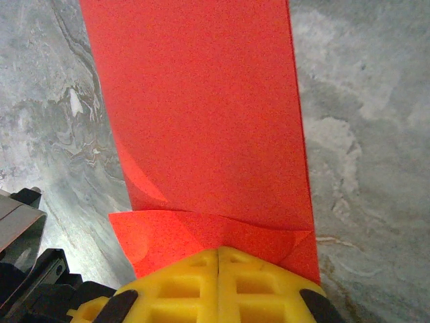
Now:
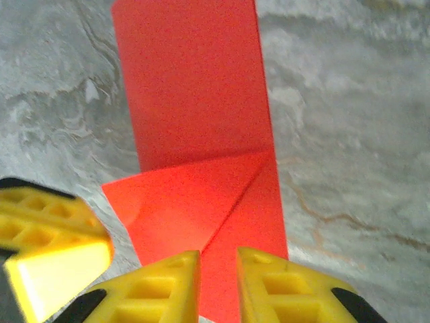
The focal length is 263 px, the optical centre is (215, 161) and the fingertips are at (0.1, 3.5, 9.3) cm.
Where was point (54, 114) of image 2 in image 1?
[49, 126]
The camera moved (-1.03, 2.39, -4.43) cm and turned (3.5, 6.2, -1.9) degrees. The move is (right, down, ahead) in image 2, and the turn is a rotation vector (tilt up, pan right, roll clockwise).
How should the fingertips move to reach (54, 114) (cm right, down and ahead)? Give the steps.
In image 1: (49, 126)
Lens distortion: small
Corrected for the turn = (49, 126) rotated by (-3.5, -6.2, 1.9) degrees = (9, 134)
Disparity in x = 9 − 54 = -45 px
Pixels from centre = 9 − 215 = -206 px
Depth = (focal length × move right − pixels from centre × move ahead) ÷ disparity = (263 × (-1.03) − (-206) × (-4.43)) ÷ (-45) = (-270.89 − 912.58) ÷ (-45) = -1183.47 ÷ (-45) = 26.3 cm
Right of the camera ≈ -16.3 cm
Down from the camera ≈ -4.7 cm
From the fingertips = (right, down, depth) − fingertips = (-16.3, -4.7, 26.3) − (0.1, 3.5, 9.3) = (-16.4, -8.2, 17.0) cm
If I closed now, would that point be between the fingertips? no
